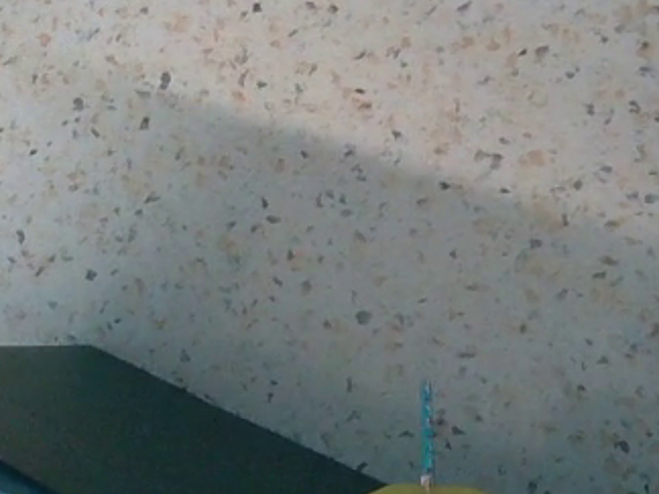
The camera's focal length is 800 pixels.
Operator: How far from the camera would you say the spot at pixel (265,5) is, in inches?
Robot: I'd estimate 7.6 inches.
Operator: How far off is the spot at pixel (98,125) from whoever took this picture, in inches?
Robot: Roughly 8.3 inches from the viewpoint.
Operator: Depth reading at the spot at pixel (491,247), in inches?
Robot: Around 6.4 inches.
